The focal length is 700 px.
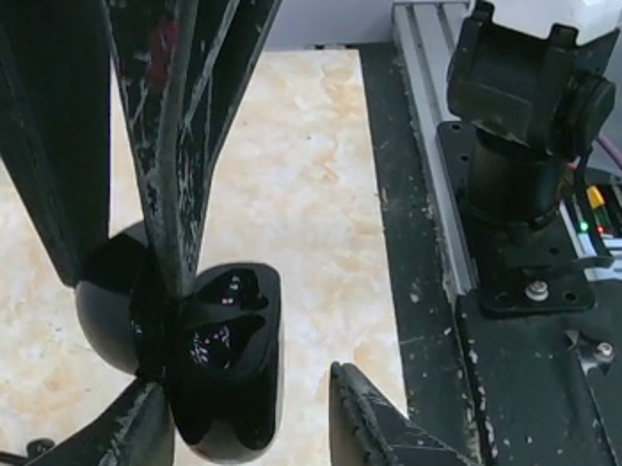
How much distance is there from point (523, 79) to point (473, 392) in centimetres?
17.9

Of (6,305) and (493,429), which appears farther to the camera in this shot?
(6,305)

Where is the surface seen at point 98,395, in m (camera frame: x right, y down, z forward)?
(-0.125, 0.096, 0.394)

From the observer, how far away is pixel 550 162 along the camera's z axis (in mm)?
447

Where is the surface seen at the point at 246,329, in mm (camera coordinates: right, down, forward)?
(-13, 19, 134)

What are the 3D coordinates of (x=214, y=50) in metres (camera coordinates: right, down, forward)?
(-0.017, -0.032, 0.126)

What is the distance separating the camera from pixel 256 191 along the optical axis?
0.530 m

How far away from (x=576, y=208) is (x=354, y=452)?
44.7cm

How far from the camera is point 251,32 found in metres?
0.145

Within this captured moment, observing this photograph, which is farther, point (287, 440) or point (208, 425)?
point (287, 440)

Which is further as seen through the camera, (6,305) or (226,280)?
(6,305)

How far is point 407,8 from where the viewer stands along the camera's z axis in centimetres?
73.3

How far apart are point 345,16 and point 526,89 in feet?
1.244

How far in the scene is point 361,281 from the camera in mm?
464

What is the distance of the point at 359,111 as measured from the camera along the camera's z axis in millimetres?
606

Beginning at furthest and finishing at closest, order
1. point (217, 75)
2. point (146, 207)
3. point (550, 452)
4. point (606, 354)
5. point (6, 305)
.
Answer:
point (6, 305) → point (606, 354) → point (550, 452) → point (217, 75) → point (146, 207)

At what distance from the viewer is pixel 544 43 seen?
38.6 cm

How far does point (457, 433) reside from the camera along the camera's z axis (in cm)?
39.8

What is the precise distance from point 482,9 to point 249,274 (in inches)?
11.94

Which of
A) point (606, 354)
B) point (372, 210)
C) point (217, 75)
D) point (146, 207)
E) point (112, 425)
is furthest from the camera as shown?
point (372, 210)

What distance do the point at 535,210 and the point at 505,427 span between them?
0.511 ft

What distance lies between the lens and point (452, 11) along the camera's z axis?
2.383ft

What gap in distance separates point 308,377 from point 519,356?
12.6 cm
